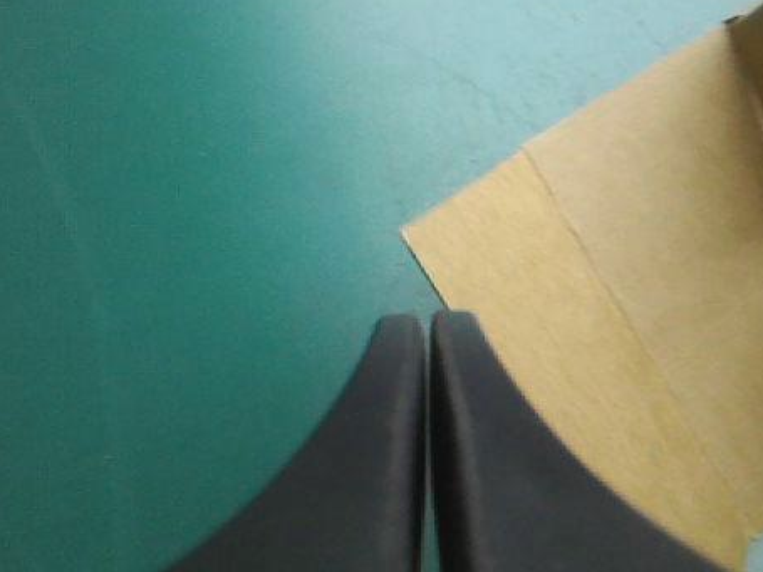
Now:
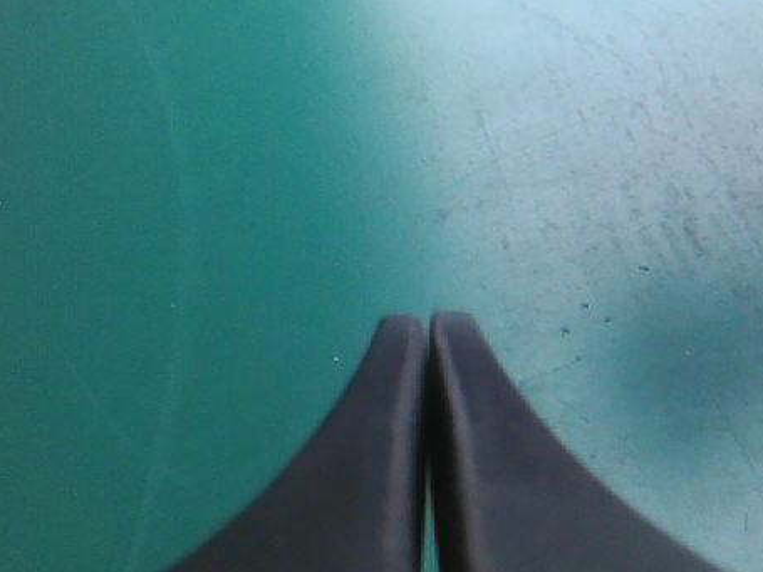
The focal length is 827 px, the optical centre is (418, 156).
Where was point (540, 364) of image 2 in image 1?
hidden
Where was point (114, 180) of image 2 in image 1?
[4, 301]
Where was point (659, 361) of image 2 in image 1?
hidden
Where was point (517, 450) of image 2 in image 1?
on the gripper
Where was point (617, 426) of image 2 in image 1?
hidden
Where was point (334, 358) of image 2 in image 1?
hidden
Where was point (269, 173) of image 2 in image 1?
[172, 281]
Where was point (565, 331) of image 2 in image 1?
hidden
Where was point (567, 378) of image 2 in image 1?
hidden
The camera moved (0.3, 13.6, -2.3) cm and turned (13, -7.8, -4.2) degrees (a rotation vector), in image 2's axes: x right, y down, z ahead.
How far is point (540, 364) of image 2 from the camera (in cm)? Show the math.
Match in image 1: hidden, so can't triangulate
Estimated depth: about 33.5 cm
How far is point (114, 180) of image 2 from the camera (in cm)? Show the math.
Match in image 1: (4, 301)
Lens distortion: small
Without the rotation = (4, 301) rotated by (-13, 7.8, 4.2) degrees = (100, 463)
Disparity in y = 463 - 180 = 283 px
Pixels from centre = 463 - 156 = 307 px
Depth = (focal length * move down - pixels from centre * move ahead) / disparity = (827 * 13.6 - 307 * (-2.3)) / 283 = (11247.2 - (-706.1)) / 283 = 11953.3 / 283 = 42.2 cm
